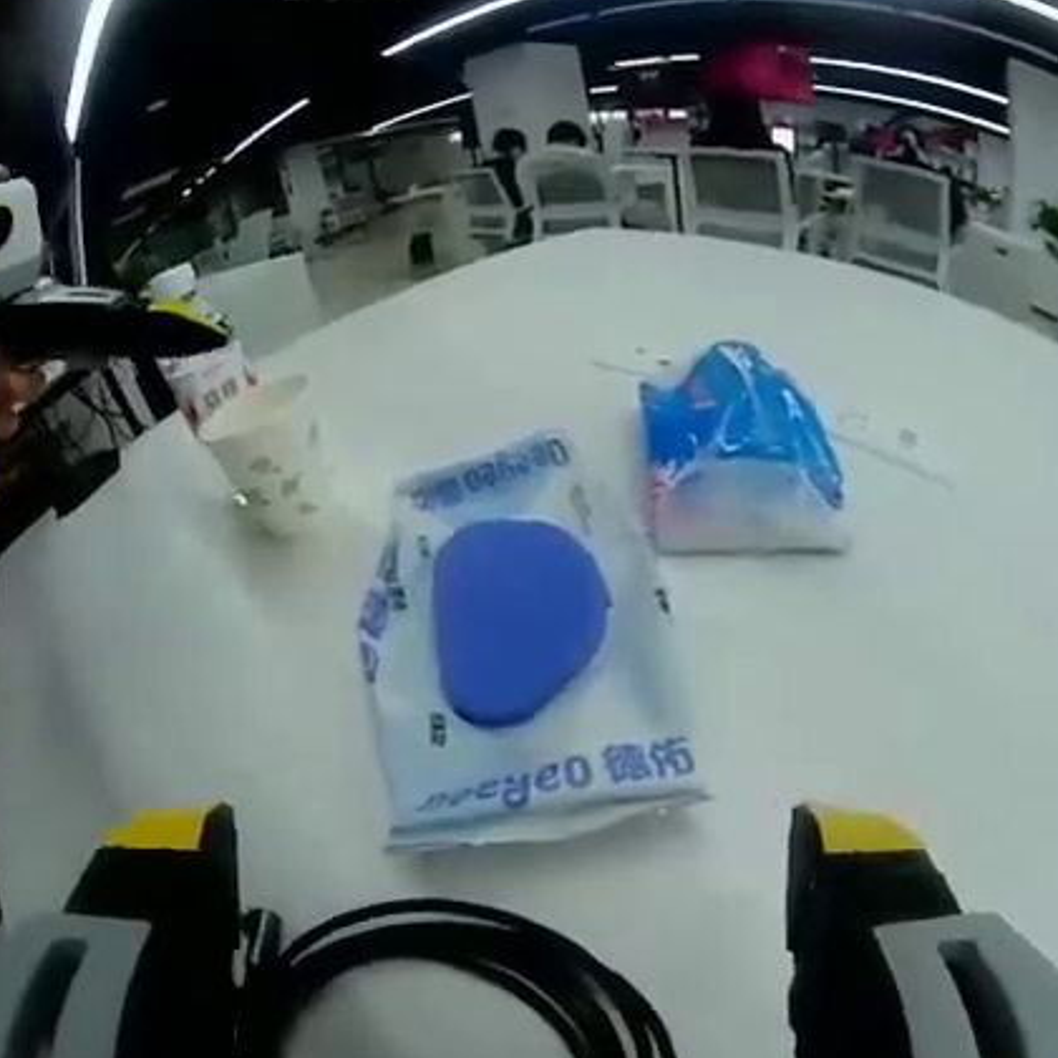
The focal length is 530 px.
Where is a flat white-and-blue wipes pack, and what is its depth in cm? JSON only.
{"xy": [517, 631], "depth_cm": 21.3}
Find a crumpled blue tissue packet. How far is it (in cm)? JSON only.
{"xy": [739, 447], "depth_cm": 21.4}
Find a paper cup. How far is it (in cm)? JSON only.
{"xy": [270, 454], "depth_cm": 26.2}
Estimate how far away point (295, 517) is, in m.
0.298
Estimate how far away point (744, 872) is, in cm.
14.4
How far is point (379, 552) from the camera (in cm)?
28.6
